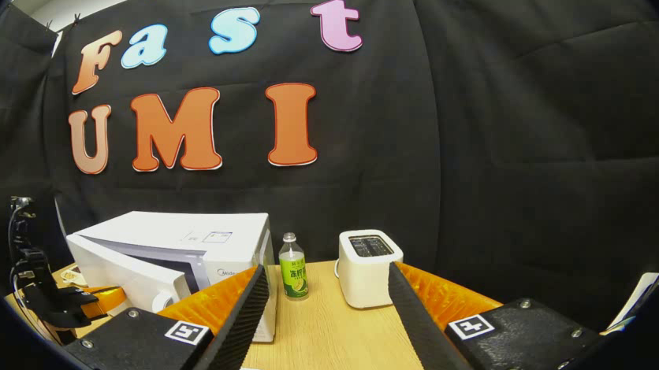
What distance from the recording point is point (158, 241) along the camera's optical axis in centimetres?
37.2

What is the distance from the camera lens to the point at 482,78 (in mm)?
675

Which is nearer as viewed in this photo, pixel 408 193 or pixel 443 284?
pixel 443 284

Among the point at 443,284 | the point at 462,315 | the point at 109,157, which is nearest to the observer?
the point at 462,315

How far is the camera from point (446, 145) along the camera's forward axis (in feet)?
2.886

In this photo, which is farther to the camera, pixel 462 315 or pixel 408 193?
pixel 408 193

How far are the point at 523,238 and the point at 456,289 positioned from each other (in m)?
0.724

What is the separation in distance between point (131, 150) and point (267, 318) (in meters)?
0.785

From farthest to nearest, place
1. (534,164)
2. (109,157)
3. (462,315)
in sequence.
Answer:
(109,157)
(534,164)
(462,315)

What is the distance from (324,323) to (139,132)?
0.879 meters

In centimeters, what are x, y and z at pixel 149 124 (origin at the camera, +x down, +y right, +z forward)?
(-21.8, -63.2, 69.3)

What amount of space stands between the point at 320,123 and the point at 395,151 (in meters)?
0.286

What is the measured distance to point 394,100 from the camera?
2.751ft

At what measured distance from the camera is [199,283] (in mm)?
361

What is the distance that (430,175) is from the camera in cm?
89.4

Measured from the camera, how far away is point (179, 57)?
67.7 cm

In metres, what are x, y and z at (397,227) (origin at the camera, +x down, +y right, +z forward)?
(0.184, 0.250, 0.895)

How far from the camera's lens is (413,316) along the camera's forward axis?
10.1cm

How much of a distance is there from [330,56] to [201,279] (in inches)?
33.30

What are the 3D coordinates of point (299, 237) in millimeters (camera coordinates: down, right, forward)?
(203, -101, 834)

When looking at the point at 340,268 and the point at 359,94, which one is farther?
the point at 359,94

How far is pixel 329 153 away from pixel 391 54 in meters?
0.504

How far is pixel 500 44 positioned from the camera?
22.22 inches
